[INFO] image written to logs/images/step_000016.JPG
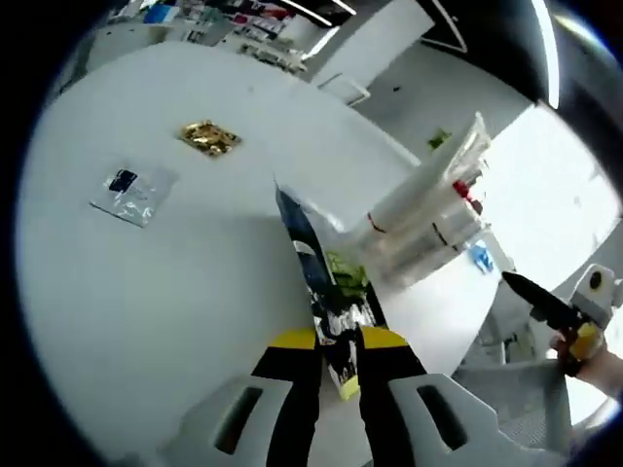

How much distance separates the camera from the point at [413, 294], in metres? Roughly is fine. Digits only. 0.24
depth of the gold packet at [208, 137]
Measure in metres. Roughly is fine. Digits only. 0.18
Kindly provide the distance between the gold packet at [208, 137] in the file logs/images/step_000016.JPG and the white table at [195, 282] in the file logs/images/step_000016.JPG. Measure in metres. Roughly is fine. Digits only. 0.17
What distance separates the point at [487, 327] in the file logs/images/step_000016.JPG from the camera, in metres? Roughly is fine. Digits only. 1.03
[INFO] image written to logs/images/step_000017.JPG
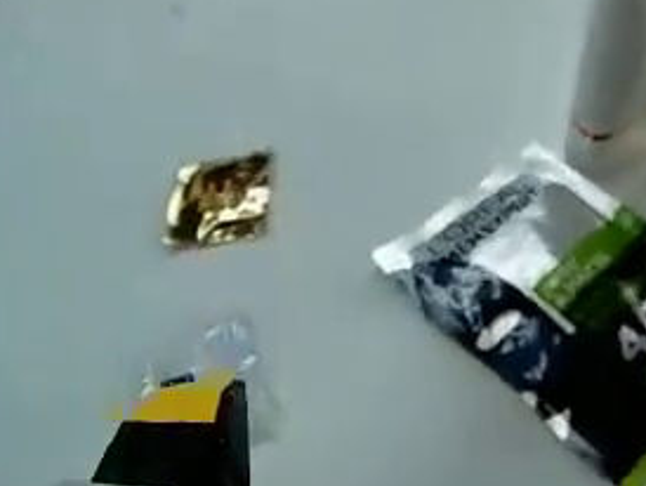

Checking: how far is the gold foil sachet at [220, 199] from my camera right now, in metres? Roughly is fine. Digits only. 0.29
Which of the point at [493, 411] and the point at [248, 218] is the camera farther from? point at [248, 218]
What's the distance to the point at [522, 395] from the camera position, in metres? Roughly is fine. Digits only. 0.19
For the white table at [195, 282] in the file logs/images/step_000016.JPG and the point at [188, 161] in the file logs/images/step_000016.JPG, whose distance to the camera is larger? point at [188, 161] in the file logs/images/step_000016.JPG
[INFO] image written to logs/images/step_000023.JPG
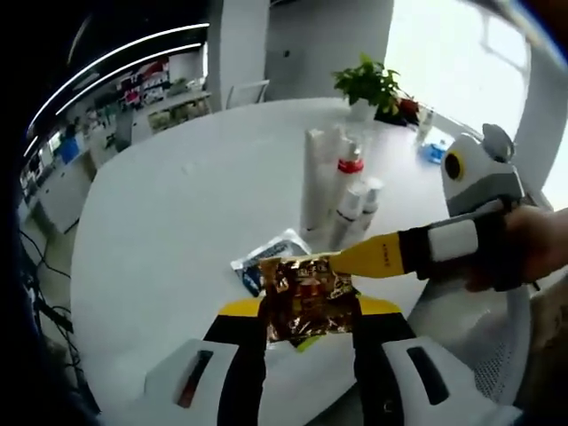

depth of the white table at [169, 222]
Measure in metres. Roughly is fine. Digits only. 0.30
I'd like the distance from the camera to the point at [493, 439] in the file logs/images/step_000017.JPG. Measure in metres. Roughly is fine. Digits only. 0.18
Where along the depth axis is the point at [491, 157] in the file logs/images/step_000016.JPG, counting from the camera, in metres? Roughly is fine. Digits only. 1.64
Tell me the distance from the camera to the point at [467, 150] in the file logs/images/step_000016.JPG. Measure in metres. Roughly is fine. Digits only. 0.15
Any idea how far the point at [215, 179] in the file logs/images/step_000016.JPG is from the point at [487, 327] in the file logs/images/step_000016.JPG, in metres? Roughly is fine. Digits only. 1.60
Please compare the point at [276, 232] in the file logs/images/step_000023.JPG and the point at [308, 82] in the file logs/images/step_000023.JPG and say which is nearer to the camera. point at [276, 232] in the file logs/images/step_000023.JPG
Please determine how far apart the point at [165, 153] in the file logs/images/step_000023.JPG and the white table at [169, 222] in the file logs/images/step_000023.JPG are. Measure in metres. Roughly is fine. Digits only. 0.38
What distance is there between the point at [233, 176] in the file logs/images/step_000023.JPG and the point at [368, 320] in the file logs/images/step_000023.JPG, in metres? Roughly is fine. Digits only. 0.42
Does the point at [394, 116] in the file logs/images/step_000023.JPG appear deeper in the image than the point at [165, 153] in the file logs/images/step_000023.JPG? Yes.
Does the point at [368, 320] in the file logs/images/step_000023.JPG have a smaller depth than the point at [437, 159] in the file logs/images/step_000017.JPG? Yes.
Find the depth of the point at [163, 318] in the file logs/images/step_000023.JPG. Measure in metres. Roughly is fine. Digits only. 0.18
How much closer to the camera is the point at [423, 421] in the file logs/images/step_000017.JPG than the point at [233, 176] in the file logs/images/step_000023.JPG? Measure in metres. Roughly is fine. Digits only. 0.23
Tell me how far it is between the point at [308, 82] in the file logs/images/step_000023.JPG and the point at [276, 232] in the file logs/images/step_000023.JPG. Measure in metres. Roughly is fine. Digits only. 2.84
